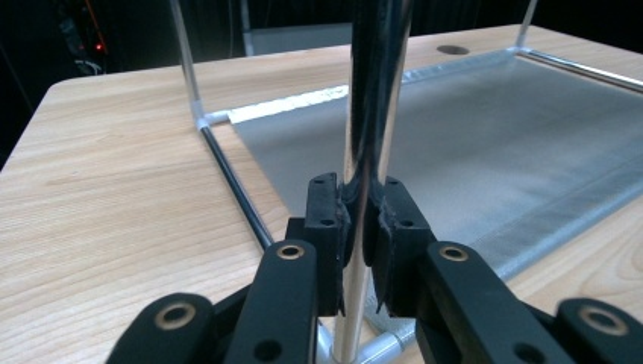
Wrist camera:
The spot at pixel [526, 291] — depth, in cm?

Approx. 17.9 cm.

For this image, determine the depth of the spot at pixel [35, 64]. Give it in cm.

Approx. 102.9 cm.

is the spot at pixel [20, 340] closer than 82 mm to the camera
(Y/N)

N.

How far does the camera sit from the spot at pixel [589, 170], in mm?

Approx. 266 mm.

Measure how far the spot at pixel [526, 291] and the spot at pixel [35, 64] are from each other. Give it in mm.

Approx. 1391 mm.

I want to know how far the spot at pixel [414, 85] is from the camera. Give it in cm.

Approx. 40.0 cm.

